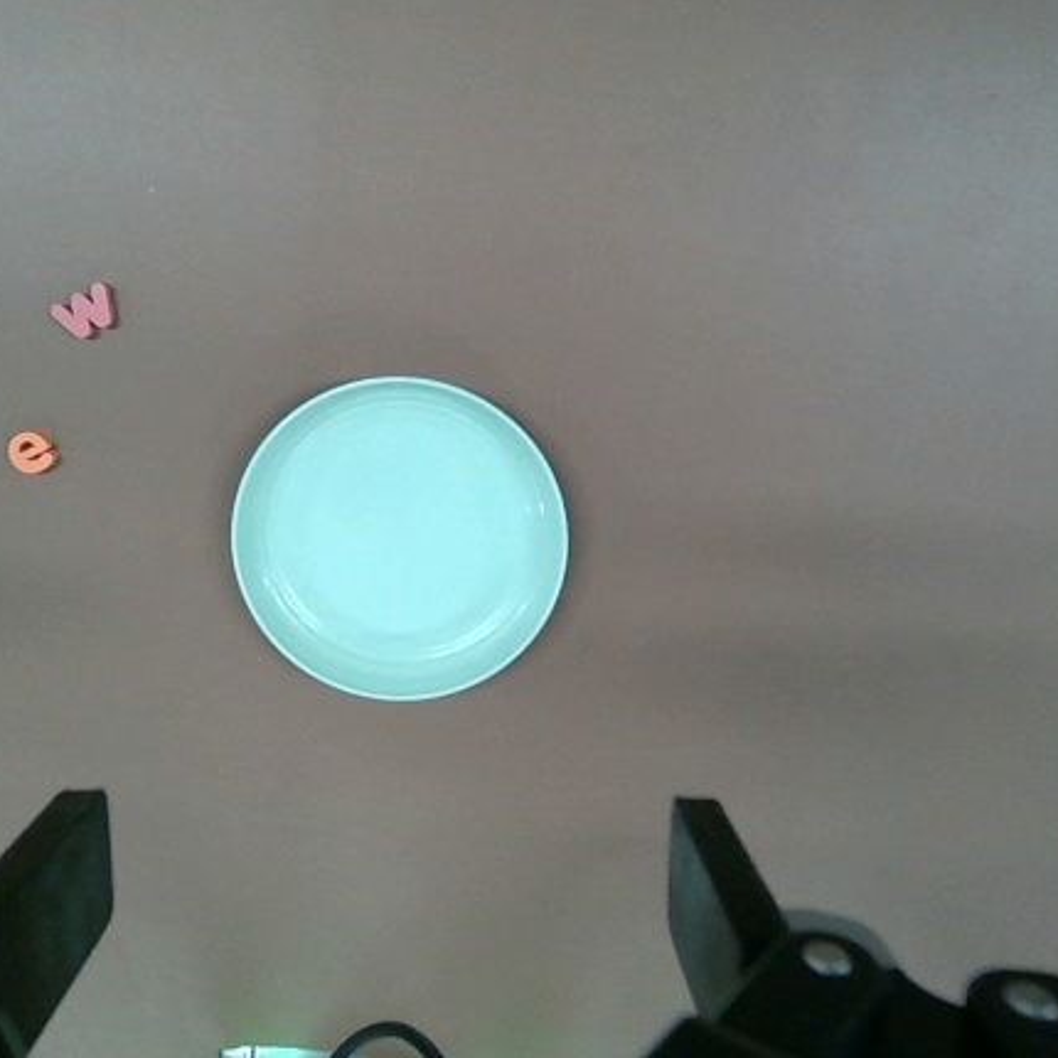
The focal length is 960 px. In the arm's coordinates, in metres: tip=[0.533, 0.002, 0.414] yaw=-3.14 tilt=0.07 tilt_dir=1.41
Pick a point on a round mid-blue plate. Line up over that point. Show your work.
Round mid-blue plate: at (397, 517)
Spot straight below the gripper: (443, 445)
Error right in the picture ≈ -0.029 m
Error up in the picture ≈ -0.045 m
Picture right, in the arm's axes = (cos(yaw), sin(yaw)) = (cos(-3.14), sin(-3.14)) = (-1.000, -0.002)
Picture up, in the arm's axes = (-sin(yaw), cos(yaw)) = (0.002, -1.000)
Move = error right × picture right + error up × picture up = -0.029 × (-1.000, -0.002) + (-0.045) × (0.002, -1.000) = (0.029, 0.045) m
Target = tip + move = (0.533, 0.002) + (0.029, 0.045) = (0.562, 0.047) m
Length of the move = √(0.029² + 0.045²) = 0.054 m
Lined up already (within 0.02 m)? 0.054 ≥ 0.02, so no
